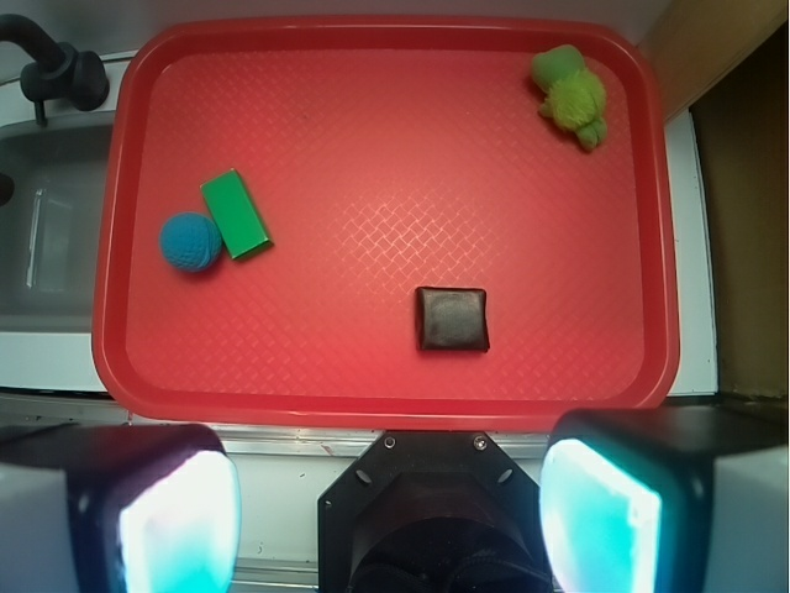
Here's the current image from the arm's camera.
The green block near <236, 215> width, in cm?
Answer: about 3.2 cm
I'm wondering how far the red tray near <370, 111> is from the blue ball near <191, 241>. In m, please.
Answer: about 0.169 m
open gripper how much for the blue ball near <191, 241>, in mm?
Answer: about 43 mm
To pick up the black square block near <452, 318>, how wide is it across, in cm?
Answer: about 4.9 cm
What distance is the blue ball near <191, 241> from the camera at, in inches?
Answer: about 11.3 in
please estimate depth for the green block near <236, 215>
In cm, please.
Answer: about 30.0 cm
